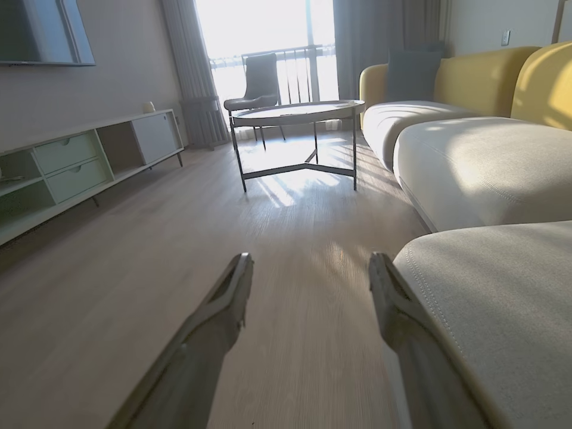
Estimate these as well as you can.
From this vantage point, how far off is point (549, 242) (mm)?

Point (549, 242) sits about 383 millimeters away.

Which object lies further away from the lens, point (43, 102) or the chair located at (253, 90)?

The chair located at (253, 90) sits farther back.

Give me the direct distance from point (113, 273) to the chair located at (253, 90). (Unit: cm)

About 301.3 centimeters apart.

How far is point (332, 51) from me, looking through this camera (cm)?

387.0 centimeters from the camera.

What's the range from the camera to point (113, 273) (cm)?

Close to 125.3 centimeters.

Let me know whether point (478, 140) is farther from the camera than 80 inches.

No

